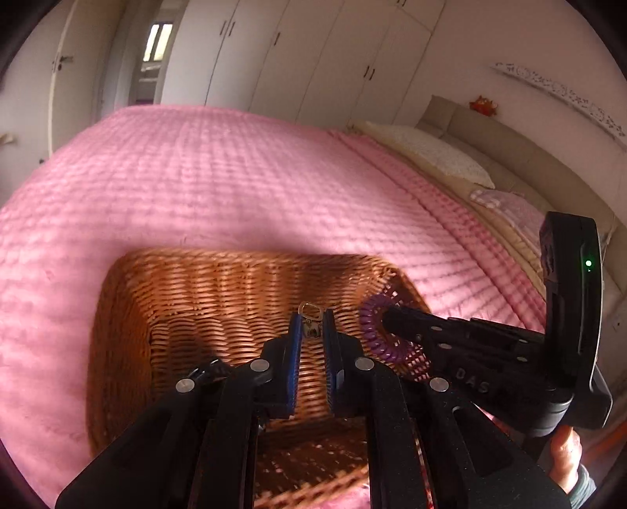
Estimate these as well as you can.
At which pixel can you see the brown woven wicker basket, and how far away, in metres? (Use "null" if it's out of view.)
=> (129, 325), 0.14m
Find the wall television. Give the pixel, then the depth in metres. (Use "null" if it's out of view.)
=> null
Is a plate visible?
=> no
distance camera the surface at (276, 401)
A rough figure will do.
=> about 0.07m
